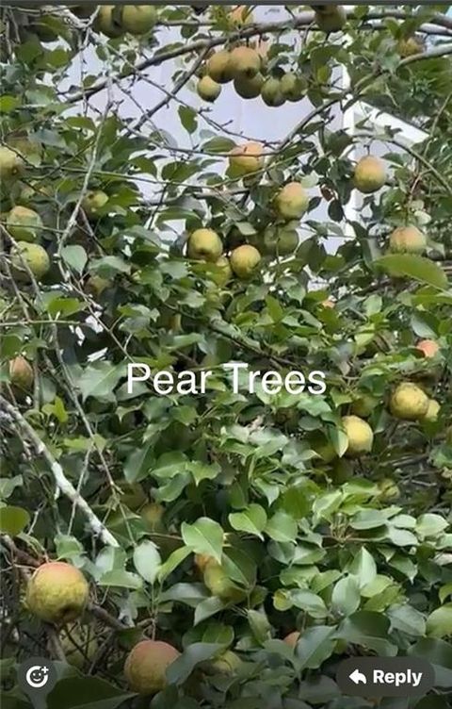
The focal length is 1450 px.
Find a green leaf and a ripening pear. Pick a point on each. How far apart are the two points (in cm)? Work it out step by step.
Green leaf: at (414, 269), depth ≈ 162.9 cm
Ripening pear: at (57, 593), depth ≈ 165.9 cm
Offset across the image ≈ 54.6 cm
Depth offset = 165.9 - 162.9 = 3.0 cm
Total distance = √(offset across the image² + depth offset²) = √(54.6² + 3.0²) = 54.7 cm
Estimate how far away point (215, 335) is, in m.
2.03
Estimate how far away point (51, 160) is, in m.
2.08
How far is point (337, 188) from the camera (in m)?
2.27
